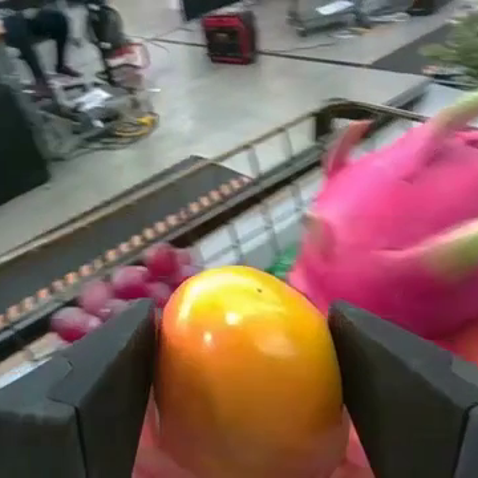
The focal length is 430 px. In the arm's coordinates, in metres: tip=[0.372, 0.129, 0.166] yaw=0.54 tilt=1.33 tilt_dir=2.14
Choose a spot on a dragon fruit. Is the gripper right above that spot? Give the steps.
Dragon fruit: at (429, 213)
Where the gripper would land: (244, 318)
Error right in the picture ≈ 0.074 m
Error up in the picture ≈ 0.062 m
Picture right, in the arm's axes = (cos(yaw), sin(yaw)) = (cos(0.54), sin(0.54)) = (0.858, 0.514)
Picture up, in the arm's axes = (-sin(yaw), cos(yaw)) = (-0.514, 0.858)
Move = error right × picture right + error up × picture up = 0.074 × (0.858, 0.514) + 0.062 × (-0.514, 0.858) = (0.032, 0.091) m
Goal = tip + move = (0.372, 0.129) + (0.032, 0.091) = (0.404, 0.220) m
Length of the move = √(0.032² + 0.091²) = 0.096 m
Lined up (within 0.02 m)? 0.096 ≥ 0.02, so no
